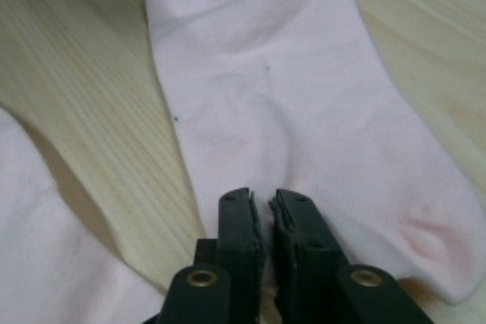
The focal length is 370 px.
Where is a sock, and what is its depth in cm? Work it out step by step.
Position in the image: (297, 120)
Edge pixels: (192, 181), (415, 113)
Size in pixels = sqrt((415 - 192)^2 + (181 - 113)^2) = 233 px
Physical size: about 6.9 cm
Distance from the camera = focal length * physical size / size in pixels = 370 * 6.9 / 233 = 11.0 cm
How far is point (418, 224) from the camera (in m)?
0.092
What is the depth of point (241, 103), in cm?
11.7
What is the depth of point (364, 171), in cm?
10.1
